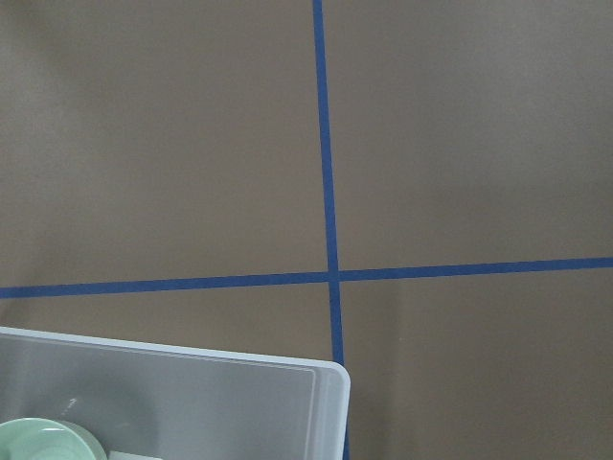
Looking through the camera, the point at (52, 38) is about 45 centimeters away.
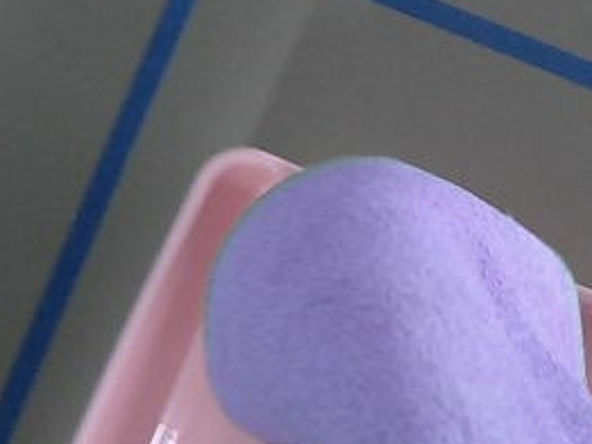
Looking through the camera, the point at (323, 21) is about 40 centimeters away.
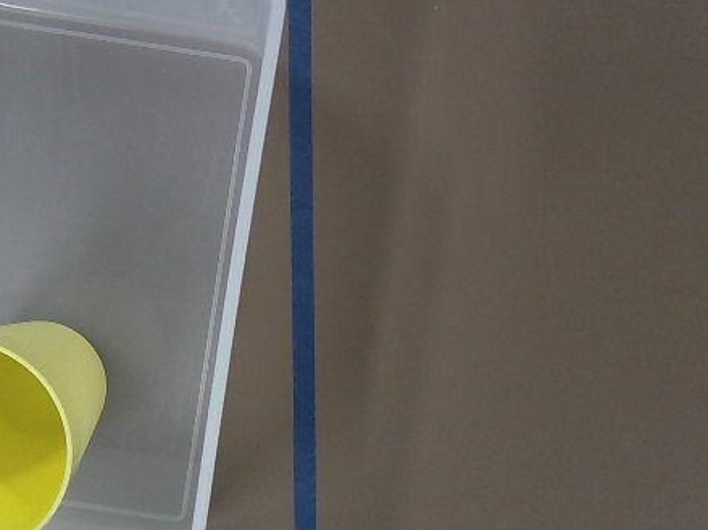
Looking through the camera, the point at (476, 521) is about 35 centimeters away.
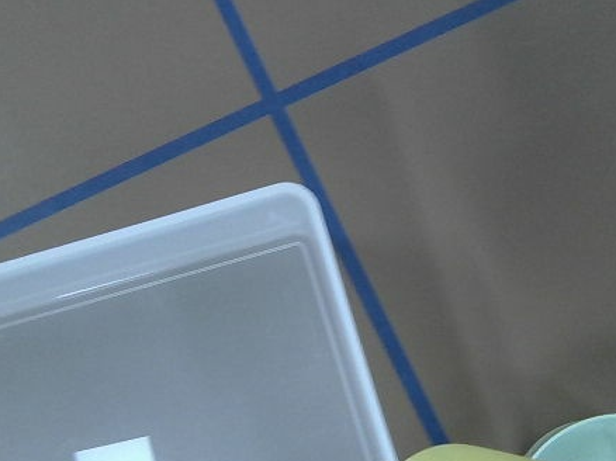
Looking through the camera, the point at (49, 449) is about 38 centimeters away.
